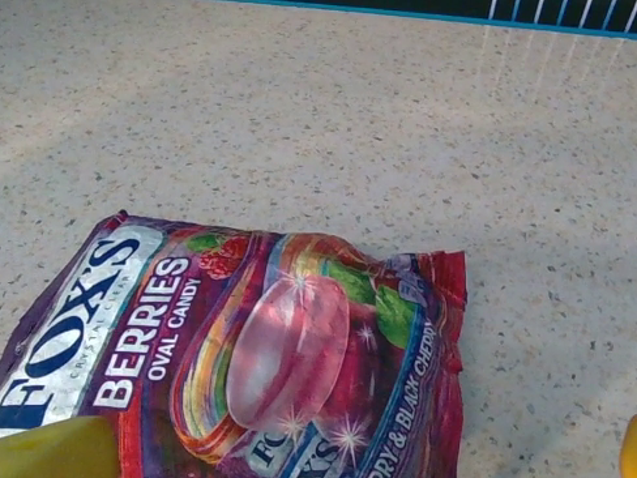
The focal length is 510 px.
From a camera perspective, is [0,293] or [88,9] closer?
[0,293]

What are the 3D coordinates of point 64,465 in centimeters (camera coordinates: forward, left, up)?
(8.2, 4.0, -3.6)

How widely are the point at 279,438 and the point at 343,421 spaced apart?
17mm

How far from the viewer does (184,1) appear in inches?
16.06

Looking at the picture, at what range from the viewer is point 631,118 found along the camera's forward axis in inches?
11.62

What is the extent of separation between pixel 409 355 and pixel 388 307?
0.02 m

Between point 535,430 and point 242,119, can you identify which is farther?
point 242,119

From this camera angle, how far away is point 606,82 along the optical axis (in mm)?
322

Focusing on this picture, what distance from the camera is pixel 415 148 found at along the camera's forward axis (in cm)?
27.6

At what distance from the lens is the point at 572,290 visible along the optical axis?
207 mm

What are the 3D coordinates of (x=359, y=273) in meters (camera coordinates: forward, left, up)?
(0.165, -0.014, -0.011)

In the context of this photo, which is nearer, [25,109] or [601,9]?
[25,109]

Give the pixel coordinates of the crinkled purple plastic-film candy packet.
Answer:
[240,379]

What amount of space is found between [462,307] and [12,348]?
0.540 feet

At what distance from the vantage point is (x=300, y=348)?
5.89 inches

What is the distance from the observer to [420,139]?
28.2 cm

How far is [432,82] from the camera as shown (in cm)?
32.2

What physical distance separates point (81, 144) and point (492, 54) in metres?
0.27
